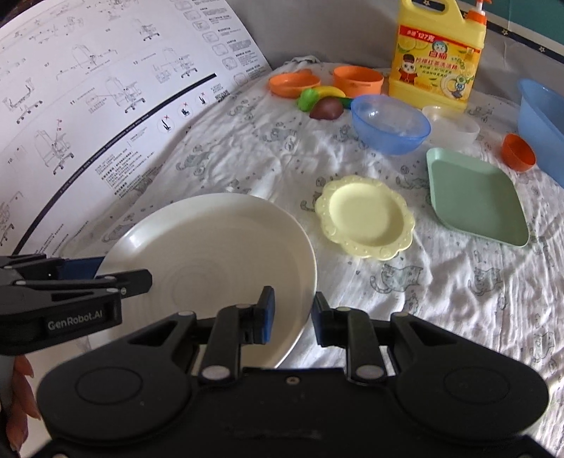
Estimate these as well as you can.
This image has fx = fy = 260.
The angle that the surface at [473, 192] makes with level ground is 1 deg.
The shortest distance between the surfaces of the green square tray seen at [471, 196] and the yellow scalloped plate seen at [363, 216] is 3.9 cm.
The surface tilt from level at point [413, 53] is 87 deg.
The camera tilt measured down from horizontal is 53 deg.
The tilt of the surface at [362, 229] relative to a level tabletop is 8 deg.
